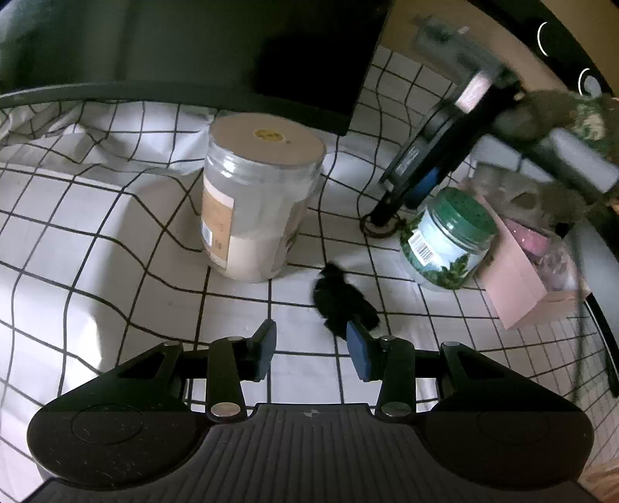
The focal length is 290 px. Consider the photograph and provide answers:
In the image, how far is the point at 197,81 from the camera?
0.19 meters

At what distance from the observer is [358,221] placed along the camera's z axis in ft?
1.00

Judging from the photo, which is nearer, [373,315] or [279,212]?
[279,212]

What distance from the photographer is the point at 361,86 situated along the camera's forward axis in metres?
0.20

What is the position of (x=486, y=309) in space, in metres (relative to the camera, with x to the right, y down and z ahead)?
(0.193, 0.058, 0.272)

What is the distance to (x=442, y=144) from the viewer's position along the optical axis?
0.651ft

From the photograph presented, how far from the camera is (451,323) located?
0.797 ft

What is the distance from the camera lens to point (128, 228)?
0.526ft

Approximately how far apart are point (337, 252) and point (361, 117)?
0.541 ft

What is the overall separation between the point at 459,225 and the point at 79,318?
0.895 feet

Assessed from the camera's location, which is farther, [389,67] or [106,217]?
[389,67]

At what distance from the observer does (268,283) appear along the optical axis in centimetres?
21.6

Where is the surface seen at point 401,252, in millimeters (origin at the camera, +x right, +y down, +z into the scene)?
(87, -4, 266)

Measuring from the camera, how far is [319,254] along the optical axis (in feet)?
0.83

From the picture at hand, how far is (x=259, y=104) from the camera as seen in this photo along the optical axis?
0.21m

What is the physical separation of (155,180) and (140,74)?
0.321 feet

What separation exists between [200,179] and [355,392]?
0.21 meters

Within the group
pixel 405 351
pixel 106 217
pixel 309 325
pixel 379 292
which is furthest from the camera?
pixel 379 292

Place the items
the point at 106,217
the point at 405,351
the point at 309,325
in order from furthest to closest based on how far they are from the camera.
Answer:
the point at 309,325
the point at 106,217
the point at 405,351

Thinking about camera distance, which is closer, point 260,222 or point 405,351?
point 405,351

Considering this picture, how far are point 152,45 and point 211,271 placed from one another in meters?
0.19

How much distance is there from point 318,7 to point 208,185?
0.16 meters

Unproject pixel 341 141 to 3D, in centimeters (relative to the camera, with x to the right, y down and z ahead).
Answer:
(3.5, -12.8, 30.7)
